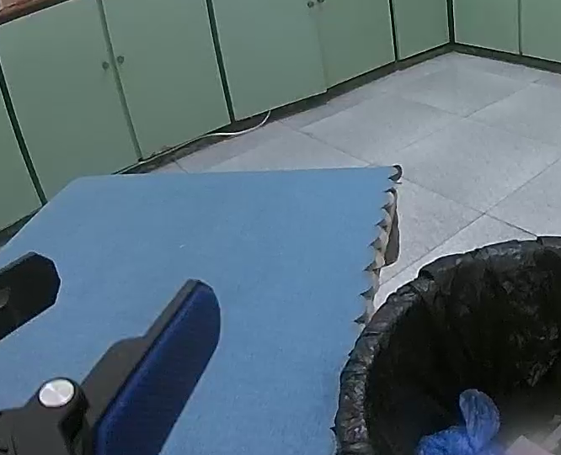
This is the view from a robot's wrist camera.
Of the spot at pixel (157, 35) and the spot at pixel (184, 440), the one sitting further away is the spot at pixel (157, 35).
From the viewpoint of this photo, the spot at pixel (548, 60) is 1.98 m away.
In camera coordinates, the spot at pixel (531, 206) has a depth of 1.27 m.
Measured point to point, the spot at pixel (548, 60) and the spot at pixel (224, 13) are 1.42 m apart.
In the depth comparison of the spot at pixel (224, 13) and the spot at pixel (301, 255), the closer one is the spot at pixel (301, 255).
